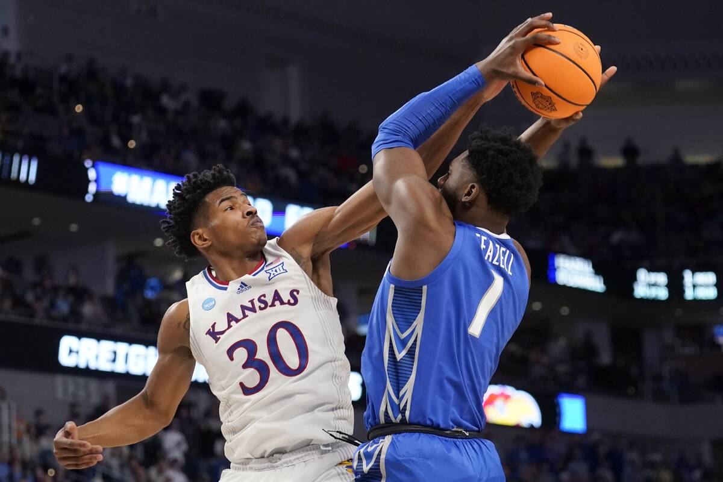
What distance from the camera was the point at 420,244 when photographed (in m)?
3.62

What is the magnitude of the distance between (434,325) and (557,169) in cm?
2577

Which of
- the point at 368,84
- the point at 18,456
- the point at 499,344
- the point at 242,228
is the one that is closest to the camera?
the point at 499,344

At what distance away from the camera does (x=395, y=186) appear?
12.1 ft

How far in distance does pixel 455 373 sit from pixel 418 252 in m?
0.44

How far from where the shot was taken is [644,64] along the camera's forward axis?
104ft

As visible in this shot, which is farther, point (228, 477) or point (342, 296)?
point (342, 296)

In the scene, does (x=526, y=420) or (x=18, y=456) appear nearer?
(x=18, y=456)

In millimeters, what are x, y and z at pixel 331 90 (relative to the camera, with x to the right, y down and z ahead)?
(-857, -4236, 30188)

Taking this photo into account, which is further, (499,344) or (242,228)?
(242,228)

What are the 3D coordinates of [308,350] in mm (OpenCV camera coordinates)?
(-214, 445, 4355)

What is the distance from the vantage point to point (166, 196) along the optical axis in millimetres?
19641

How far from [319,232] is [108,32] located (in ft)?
72.2

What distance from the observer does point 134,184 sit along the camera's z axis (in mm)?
19328

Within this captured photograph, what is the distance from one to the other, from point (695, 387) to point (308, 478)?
2374 centimetres

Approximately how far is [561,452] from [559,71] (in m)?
20.1

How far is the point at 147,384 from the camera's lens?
4773 millimetres

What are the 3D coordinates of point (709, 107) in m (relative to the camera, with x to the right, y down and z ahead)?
(10.54, -4.04, 32.47)

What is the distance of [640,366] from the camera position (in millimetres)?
31312

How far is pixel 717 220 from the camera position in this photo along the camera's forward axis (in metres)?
27.5

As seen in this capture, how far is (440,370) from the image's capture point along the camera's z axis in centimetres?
366

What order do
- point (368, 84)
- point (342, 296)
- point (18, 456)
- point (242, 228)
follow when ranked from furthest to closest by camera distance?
1. point (368, 84)
2. point (342, 296)
3. point (18, 456)
4. point (242, 228)

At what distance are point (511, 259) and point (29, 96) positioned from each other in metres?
17.0
